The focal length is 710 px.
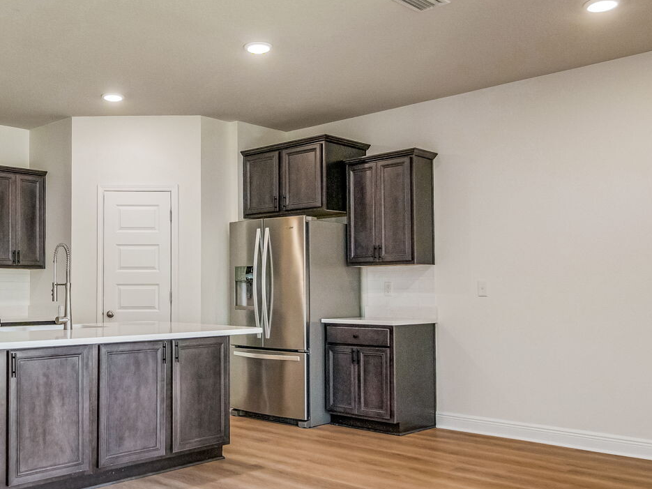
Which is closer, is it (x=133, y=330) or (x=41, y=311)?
(x=133, y=330)

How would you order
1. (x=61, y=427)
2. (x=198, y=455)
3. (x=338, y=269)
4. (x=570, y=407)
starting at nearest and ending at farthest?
(x=61, y=427)
(x=198, y=455)
(x=570, y=407)
(x=338, y=269)

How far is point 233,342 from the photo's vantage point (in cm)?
627

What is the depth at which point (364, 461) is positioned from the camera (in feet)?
14.7

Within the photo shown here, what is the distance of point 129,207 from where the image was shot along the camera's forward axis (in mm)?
6193

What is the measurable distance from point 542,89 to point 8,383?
4.10 metres

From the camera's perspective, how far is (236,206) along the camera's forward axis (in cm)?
650

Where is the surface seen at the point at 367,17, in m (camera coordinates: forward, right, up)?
(4.17, 0.21, 1.25)

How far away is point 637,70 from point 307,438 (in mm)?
3332

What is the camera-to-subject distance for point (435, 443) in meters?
5.10

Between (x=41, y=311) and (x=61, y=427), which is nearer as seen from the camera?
(x=61, y=427)

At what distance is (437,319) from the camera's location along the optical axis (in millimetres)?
5834

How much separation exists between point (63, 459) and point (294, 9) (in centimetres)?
271

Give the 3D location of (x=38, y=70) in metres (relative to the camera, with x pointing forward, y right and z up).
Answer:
(4.92, -2.00, 1.20)

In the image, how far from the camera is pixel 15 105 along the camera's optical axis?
5.81 m

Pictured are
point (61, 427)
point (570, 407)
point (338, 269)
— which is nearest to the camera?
point (61, 427)

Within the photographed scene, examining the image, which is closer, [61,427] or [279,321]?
[61,427]

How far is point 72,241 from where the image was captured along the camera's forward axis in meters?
6.07

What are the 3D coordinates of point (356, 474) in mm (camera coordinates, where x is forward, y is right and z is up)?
(4157, 176, -1370)

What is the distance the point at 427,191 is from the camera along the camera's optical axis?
5868 millimetres

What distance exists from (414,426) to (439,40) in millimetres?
2814

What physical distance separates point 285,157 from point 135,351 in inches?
108

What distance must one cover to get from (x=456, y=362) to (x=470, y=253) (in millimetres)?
858
